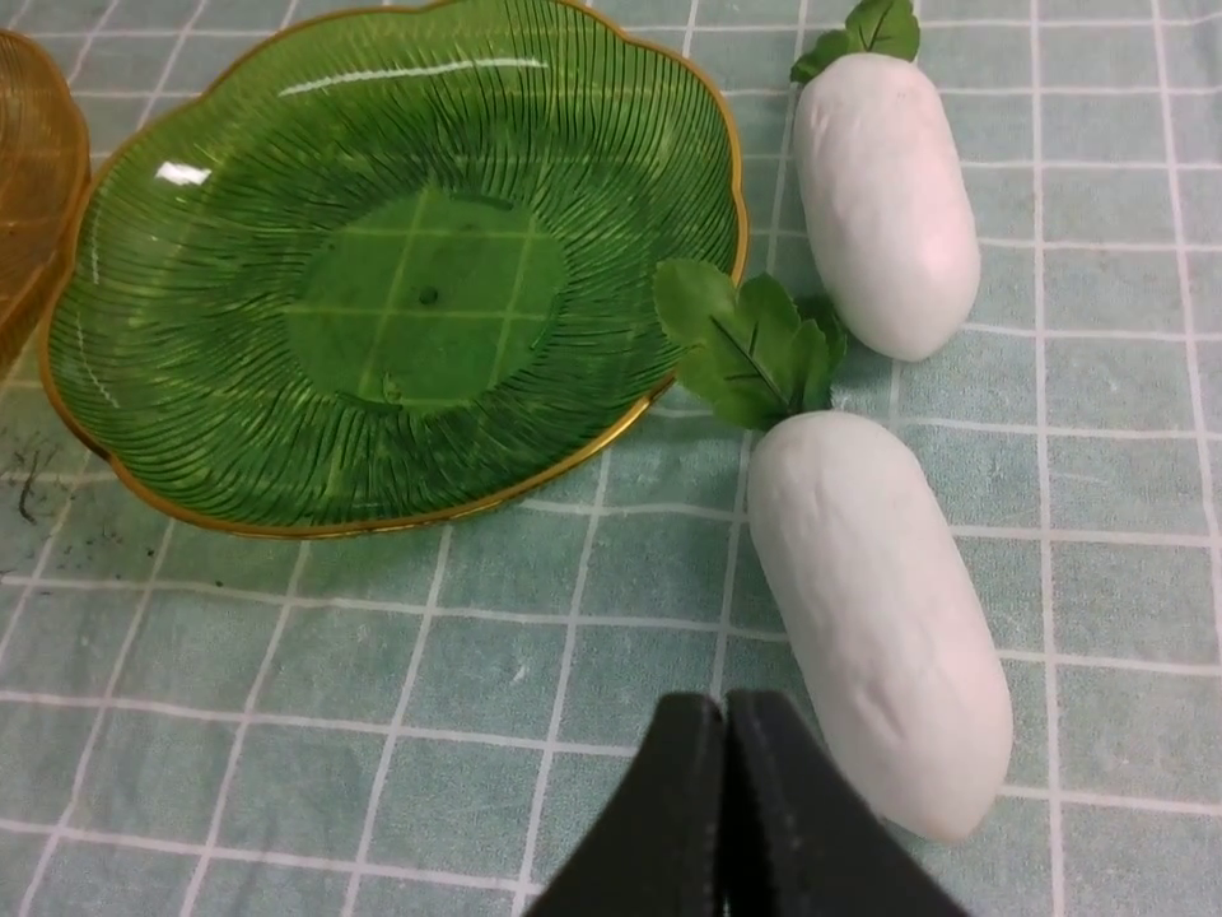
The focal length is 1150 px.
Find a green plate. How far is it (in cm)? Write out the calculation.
Pixel: (353, 341)
Endpoints: (55, 306), (747, 227)
Apparent size = √((747 − 55)² + (306 − 227)²) = 696 px
Real size ≈ 24.4 cm
Distance = focal length × real size ÷ apparent size = 1150 × 24.4 ÷ 696 = 40.3 cm
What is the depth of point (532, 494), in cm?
38.7
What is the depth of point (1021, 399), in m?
0.383
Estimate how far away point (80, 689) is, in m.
0.368
